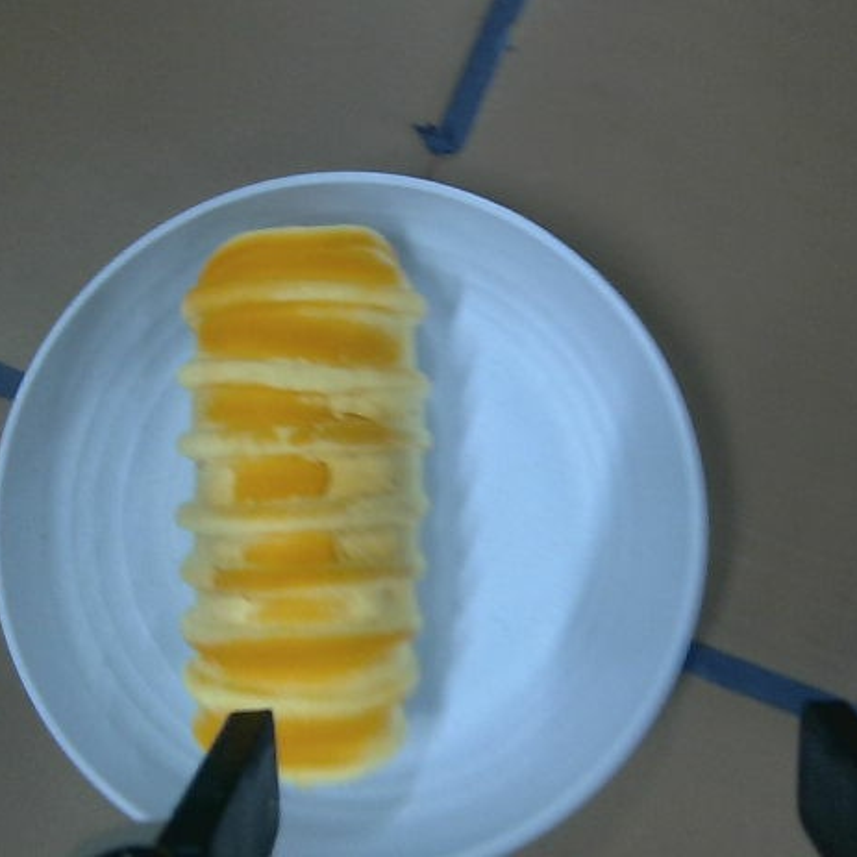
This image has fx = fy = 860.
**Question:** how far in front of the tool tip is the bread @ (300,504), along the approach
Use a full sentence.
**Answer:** The remaining forward travel before the fingers are even with the bread @ (300,504) is 5.8 centimetres.

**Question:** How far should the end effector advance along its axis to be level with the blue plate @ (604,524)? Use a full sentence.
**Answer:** Depth-wise, along the approach, the blue plate @ (604,524) lies in front of the fingers by 9.2 centimetres.

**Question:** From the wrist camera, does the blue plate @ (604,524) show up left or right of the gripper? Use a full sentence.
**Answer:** With respect to the fingers, the blue plate @ (604,524) is located on the right.

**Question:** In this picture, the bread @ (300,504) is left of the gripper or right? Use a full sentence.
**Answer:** For alignment with the bread @ (300,504), the direction of travel is left.

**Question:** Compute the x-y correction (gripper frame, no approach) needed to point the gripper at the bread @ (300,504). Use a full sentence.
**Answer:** The sideways and vertical offset from the gripper's axis to the bread @ (300,504) is 5.4 centimetres left and 2.9 centimetres up.

